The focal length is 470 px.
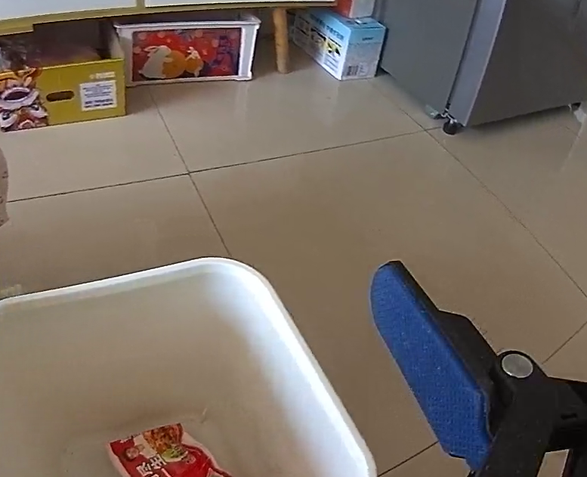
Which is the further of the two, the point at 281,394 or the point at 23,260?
the point at 23,260

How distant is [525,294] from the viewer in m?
0.766

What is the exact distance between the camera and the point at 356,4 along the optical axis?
1.104 m

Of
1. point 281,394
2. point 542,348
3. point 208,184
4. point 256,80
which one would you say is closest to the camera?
point 281,394

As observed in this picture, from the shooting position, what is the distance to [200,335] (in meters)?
0.390

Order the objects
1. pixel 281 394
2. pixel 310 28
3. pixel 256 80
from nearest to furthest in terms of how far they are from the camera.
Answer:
pixel 281 394, pixel 256 80, pixel 310 28

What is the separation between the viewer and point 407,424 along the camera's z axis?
0.571m

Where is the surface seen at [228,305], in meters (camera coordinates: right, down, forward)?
(-0.050, 0.053, 0.366)

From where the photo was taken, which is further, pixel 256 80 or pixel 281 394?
pixel 256 80

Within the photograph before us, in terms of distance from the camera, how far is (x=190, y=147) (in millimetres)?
879

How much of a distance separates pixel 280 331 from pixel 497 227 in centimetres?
69.8

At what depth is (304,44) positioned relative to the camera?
1271mm

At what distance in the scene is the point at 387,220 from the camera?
2.750 ft

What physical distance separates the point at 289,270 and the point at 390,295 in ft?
2.000

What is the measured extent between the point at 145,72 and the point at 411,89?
0.681m

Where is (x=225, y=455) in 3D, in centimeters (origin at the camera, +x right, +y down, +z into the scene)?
(-5.8, 23.0, 44.9)

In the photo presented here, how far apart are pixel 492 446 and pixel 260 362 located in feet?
1.032

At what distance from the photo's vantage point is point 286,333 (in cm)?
32.2

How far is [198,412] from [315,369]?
0.731ft

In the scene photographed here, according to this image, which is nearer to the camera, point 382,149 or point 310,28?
point 382,149

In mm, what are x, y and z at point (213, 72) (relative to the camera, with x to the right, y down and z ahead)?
(-188, -399, 1066)

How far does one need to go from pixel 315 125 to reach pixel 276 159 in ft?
0.550

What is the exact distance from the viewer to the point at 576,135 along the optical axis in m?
1.256
